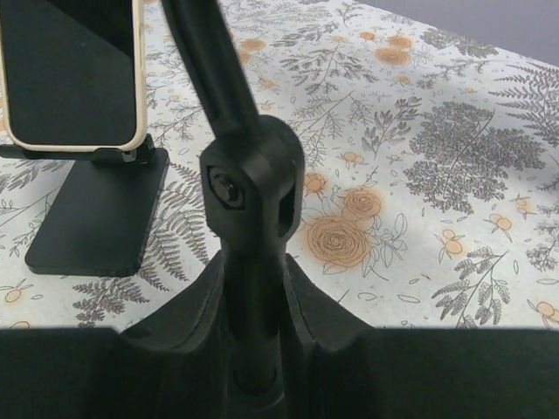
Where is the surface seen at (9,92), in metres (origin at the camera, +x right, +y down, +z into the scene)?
(-0.144, -0.063, 0.193)

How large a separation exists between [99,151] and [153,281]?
0.270 ft

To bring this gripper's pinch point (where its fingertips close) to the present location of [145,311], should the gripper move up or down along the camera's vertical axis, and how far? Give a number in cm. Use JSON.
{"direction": "down", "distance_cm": 3.8}

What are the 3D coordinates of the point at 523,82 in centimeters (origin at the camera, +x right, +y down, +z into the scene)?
(25.7, -13.4, 40.5)

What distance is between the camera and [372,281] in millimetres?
233

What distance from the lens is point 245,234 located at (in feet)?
0.30

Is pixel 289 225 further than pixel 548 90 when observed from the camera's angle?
No

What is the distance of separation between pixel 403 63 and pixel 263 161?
397 millimetres

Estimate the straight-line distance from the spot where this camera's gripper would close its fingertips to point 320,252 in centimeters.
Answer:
10.3

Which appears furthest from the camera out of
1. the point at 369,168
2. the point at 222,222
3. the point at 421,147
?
the point at 421,147

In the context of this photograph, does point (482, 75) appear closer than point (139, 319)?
No

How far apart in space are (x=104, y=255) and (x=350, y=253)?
156 millimetres

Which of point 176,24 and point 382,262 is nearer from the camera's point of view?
point 176,24

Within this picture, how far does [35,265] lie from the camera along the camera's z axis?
21.9 cm

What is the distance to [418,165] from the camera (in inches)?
12.11

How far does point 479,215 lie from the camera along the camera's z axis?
27.4 cm

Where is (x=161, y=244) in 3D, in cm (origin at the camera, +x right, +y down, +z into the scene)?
(-7.8, 2.3, 24.2)

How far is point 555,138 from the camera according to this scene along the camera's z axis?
0.34 m

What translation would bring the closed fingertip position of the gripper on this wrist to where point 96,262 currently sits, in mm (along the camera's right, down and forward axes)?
(-103, 12, 75)

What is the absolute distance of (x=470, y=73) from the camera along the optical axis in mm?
414

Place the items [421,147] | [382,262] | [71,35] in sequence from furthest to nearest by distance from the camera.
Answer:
[421,147] > [382,262] > [71,35]

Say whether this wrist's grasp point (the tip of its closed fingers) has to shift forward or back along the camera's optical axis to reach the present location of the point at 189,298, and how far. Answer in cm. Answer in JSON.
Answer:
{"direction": "back", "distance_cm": 5.3}

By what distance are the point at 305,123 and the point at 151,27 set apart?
0.877 feet

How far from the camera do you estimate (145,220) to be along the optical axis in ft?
0.81

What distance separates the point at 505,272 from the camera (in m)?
0.24

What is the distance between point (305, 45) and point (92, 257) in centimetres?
34.2

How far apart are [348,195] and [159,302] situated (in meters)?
0.15
